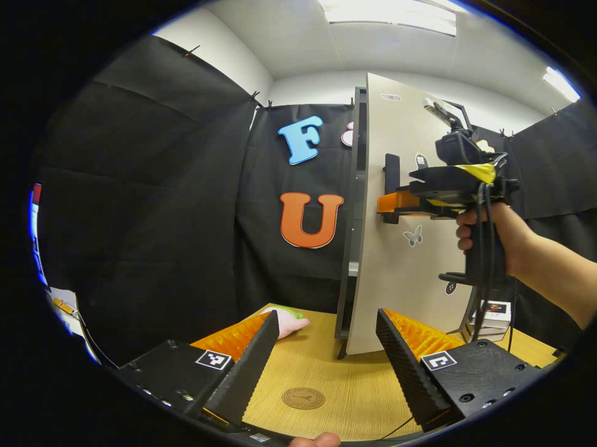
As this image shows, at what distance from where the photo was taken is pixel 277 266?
3.143ft

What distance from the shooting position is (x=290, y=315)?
1.984 feet

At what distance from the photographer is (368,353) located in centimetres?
45.6

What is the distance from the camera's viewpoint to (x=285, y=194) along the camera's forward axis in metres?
0.98

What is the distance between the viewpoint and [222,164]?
35.62 inches

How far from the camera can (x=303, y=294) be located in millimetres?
912

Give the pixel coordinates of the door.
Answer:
(395, 248)

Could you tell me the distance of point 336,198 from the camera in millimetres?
919

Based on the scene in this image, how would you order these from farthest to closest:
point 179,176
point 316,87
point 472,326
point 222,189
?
point 316,87
point 222,189
point 179,176
point 472,326

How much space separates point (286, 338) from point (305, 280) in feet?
1.19

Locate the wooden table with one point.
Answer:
[342, 379]

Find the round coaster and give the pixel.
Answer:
(303, 398)

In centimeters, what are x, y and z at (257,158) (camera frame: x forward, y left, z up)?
(102.4, 23.3, 39.8)

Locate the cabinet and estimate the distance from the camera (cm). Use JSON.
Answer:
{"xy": [357, 202], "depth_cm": 44.3}

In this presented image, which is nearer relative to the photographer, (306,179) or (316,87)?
(306,179)

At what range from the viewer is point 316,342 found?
1.827 ft

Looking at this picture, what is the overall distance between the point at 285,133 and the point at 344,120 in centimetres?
33.9

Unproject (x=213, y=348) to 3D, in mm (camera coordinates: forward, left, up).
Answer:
(85, 53, -79)

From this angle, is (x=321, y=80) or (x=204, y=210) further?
(x=321, y=80)

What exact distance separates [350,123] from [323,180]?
415mm

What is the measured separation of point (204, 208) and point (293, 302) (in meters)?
0.67
